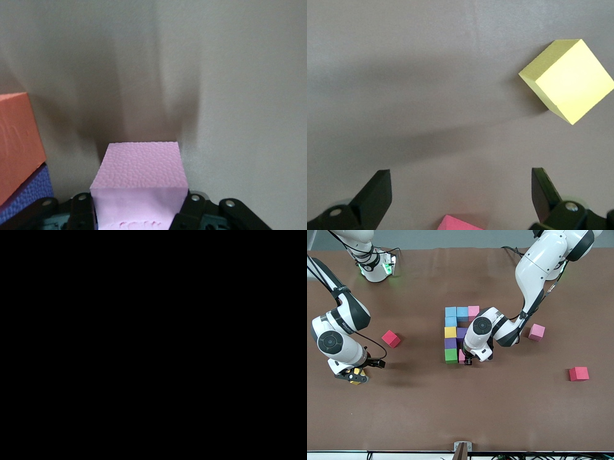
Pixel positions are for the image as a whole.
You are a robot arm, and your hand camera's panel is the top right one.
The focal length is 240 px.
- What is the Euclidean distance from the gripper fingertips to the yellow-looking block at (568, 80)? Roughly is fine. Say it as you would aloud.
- fourteen centimetres
